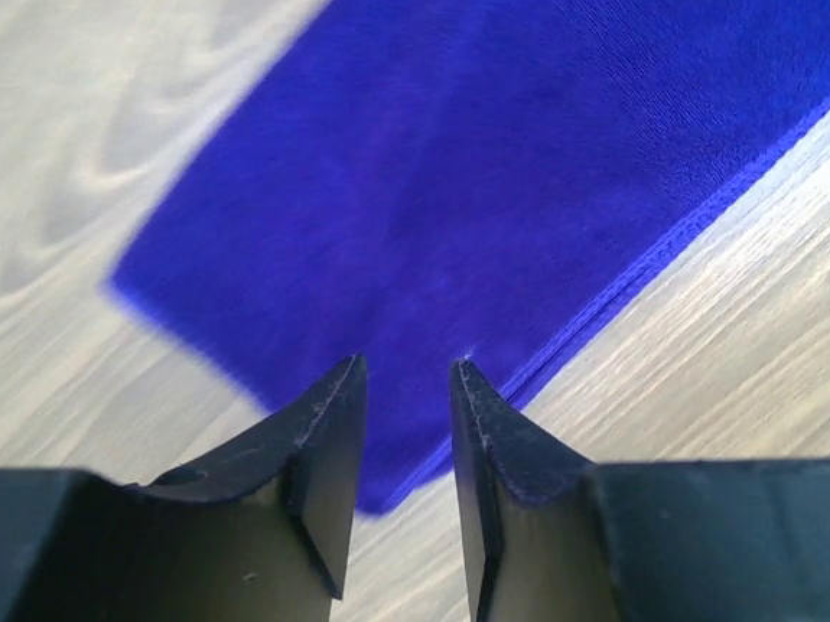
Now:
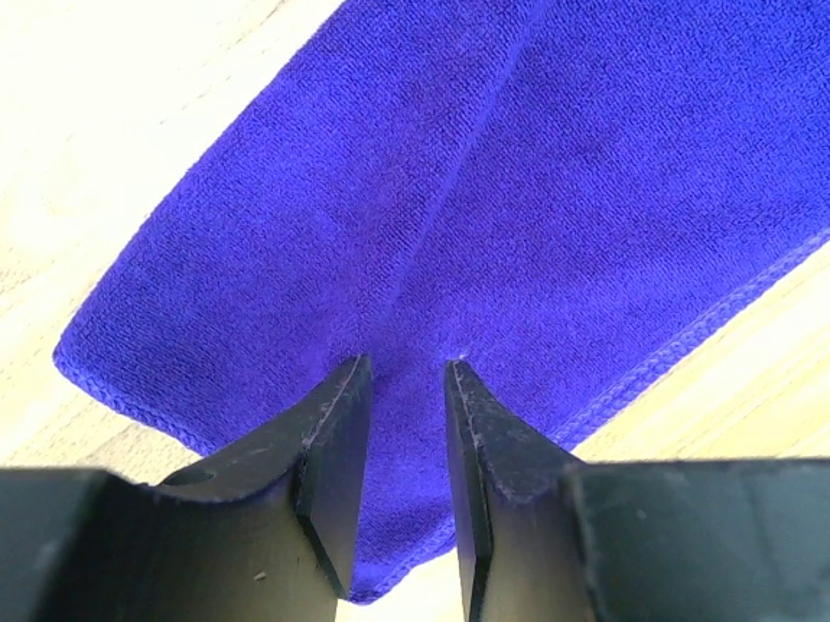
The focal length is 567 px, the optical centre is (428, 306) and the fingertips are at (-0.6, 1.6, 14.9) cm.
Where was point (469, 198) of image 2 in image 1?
[449, 139]
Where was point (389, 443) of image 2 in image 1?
[390, 367]
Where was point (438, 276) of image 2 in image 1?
[424, 210]
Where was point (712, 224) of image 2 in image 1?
[661, 154]
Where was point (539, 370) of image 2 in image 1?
[520, 293]
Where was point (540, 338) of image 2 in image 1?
[519, 262]
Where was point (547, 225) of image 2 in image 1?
[518, 160]
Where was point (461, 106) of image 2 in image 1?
[438, 59]
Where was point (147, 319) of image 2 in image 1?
[183, 249]
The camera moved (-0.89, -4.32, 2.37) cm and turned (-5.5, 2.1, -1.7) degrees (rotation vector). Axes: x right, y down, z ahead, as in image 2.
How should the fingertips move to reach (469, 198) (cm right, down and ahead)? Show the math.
In image 1: (449, 139)
Lens distortion: small
Without the rotation = (449, 139) rotated by (5.5, -2.1, 1.7) degrees = (434, 79)
Shift in y = 79 - 198 = -119 px
Pixels from centre = 79 - 306 = -227 px
Depth = (focal length * move down - pixels from centre * move ahead) / shift = (567 * (-4.32) - (-227) * 2.37) / (-119) = (-2449.44 - (-537.99)) / (-119) = -1911.45 / (-119) = 16.1 cm
Right of the camera = (x - centre x) * depth / focal length = (469 - 428) * 16.1 / 567 = 1.2 cm
Down from the camera = (y - centre y) * depth / focal length = (198 - 306) * 16.1 / 567 = -3.1 cm
Offset = (right, down, depth) - fingertips = (1.2, -3.1, 16.1) - (-0.6, 1.6, 14.9) = (1.8, -4.7, 1.2) cm
Between the fingers? no
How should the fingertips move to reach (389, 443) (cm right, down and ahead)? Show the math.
In image 1: (390, 367)
Lens distortion: small
Without the rotation = (390, 367) rotated by (5.5, -2.1, 1.7) degrees = (368, 311)
Shift in y = 311 - 443 = -132 px
Pixels from centre = 311 - 306 = 5 px
Depth = (focal length * move down - pixels from centre * move ahead) / shift = (567 * (-4.32) - 5 * 2.37) / (-132) = (-2449.44 - 11.85) / (-132) = -2461.29 / (-132) = 18.6 cm
Right of the camera = (x - centre x) * depth / focal length = (389 - 428) * 18.6 / 567 = -1.3 cm
Down from the camera = (y - centre y) * depth / focal length = (443 - 306) * 18.6 / 567 = 4.5 cm
Offset = (right, down, depth) - fingertips = (-1.3, 4.5, 18.6) - (-0.6, 1.6, 14.9) = (-0.7, 2.9, 3.7) cm
Between the fingers? no
